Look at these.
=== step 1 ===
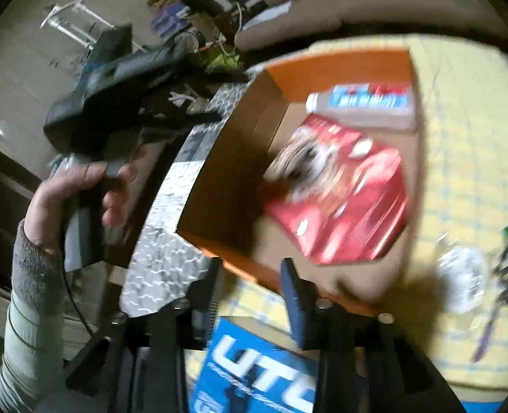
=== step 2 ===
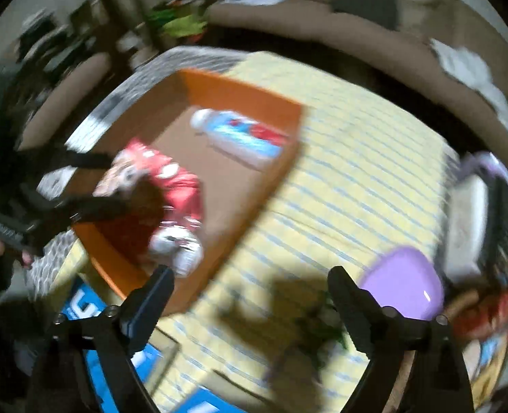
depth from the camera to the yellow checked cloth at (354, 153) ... 12.3 inches.
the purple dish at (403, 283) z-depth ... 8.8 inches.
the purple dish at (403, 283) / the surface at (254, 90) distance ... 13.1 inches.
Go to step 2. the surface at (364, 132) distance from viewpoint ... 12.9 inches.
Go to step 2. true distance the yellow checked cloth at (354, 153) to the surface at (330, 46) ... 27.8 inches.
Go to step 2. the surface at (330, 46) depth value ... 25.9 inches.
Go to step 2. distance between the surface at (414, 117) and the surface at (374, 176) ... 9.5 inches.
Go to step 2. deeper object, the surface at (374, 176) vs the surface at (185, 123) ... The surface at (185, 123).
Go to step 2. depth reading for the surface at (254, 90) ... 9.8 inches.
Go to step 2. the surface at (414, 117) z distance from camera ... 13.6 inches.
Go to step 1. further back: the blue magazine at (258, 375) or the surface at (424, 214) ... The surface at (424, 214).
